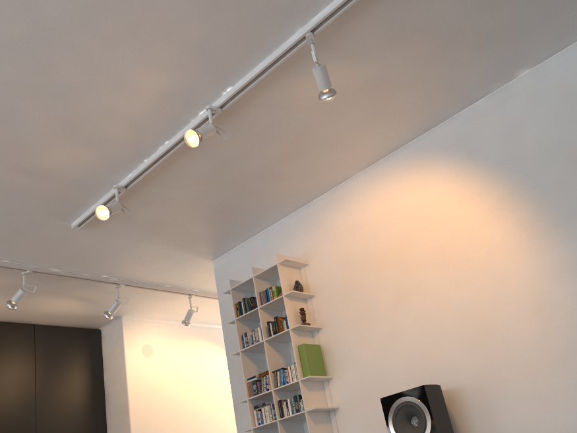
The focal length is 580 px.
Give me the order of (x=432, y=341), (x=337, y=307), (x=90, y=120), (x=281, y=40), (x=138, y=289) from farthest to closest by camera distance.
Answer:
1. (x=138, y=289)
2. (x=337, y=307)
3. (x=432, y=341)
4. (x=90, y=120)
5. (x=281, y=40)

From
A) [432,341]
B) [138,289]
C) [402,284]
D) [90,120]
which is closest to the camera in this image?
[90,120]

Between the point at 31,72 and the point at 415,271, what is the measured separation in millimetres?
2222

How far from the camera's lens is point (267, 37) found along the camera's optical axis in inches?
103

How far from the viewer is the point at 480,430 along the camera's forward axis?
2.91m

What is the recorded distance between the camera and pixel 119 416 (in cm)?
513

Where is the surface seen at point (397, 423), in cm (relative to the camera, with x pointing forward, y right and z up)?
(289, 55, -105)

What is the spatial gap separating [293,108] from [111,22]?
1.04 metres

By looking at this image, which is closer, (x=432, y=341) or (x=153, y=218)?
(x=432, y=341)

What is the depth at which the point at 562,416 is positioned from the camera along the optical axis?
2.67m

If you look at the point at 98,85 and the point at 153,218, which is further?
the point at 153,218

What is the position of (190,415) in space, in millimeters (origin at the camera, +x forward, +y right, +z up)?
(5486, -942, -1904)

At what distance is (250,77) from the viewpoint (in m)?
2.78

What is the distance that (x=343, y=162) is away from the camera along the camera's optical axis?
3.68 meters

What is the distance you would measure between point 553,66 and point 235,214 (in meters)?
2.13

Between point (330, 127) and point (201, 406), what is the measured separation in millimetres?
3476

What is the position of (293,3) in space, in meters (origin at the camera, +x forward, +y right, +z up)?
(2.47, 0.02, 0.88)

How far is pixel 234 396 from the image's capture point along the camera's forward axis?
419 cm

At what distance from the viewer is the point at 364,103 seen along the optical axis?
318 cm

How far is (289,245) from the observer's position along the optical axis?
4.13m

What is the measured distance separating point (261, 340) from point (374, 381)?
831 mm

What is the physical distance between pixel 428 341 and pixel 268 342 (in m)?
1.09

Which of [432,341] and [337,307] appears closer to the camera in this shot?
[432,341]
